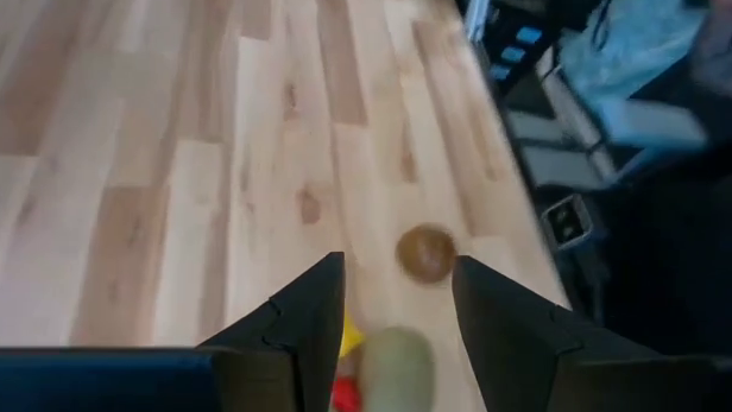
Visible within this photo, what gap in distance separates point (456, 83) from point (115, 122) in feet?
1.256

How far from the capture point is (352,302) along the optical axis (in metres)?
0.300

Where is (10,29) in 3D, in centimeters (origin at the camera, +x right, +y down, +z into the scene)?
(-29.0, -14.4, 31.3)

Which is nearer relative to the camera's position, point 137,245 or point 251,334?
point 251,334

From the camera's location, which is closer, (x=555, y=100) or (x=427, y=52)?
(x=427, y=52)

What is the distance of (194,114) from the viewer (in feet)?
1.100

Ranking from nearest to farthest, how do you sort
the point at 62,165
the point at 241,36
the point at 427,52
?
the point at 62,165 < the point at 241,36 < the point at 427,52

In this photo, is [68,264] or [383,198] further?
[383,198]

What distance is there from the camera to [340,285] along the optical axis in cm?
9.1

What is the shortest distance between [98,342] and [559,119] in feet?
7.890

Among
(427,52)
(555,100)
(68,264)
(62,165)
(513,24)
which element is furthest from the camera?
(555,100)

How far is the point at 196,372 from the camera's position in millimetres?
34

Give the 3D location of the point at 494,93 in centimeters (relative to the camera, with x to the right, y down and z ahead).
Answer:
(17.4, -15.2, 52.0)

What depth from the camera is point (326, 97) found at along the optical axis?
0.402 meters

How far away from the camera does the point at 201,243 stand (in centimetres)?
28.1

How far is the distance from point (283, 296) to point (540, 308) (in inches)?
1.99

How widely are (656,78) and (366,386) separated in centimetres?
229.5

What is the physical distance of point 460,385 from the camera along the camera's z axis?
0.972 ft

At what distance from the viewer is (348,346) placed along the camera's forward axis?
0.255 m

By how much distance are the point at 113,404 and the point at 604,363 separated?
0.056 metres

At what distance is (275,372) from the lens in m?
0.050

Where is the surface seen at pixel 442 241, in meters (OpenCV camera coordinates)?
(0.063, 0.030, 0.320)

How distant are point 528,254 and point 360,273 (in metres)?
0.187
